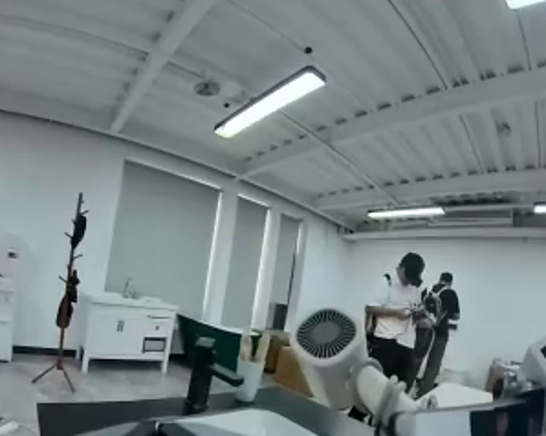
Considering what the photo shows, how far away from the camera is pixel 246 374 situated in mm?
692

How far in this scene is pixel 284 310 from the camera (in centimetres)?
504.6

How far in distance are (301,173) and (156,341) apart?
10.507 feet

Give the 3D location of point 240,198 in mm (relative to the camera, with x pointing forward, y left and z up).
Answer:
(4551, 496, 312)

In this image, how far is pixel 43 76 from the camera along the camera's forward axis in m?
2.033

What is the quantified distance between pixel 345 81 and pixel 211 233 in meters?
2.584

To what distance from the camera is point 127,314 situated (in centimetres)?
237.6

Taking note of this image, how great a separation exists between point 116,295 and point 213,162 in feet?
7.294

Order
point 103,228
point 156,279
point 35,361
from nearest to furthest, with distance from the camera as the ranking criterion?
point 35,361, point 103,228, point 156,279

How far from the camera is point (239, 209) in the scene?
4501mm

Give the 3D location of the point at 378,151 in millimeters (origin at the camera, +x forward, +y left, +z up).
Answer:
(3646, -1292, 823)

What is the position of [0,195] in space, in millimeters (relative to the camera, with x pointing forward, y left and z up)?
(1996, 2705, 437)

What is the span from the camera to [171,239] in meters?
3.532

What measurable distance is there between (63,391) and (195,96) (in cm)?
303.6

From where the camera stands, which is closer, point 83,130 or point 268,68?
point 268,68

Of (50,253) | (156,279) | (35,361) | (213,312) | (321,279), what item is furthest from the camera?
(321,279)

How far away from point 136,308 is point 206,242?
1.663m

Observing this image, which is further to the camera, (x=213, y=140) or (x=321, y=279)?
(x=321, y=279)

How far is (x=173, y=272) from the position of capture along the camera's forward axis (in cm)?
348.9

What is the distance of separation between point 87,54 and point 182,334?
3181mm

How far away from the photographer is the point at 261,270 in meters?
4.697

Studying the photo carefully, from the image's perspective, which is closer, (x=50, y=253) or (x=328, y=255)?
(x=50, y=253)

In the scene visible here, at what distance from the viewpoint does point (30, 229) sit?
2177 millimetres
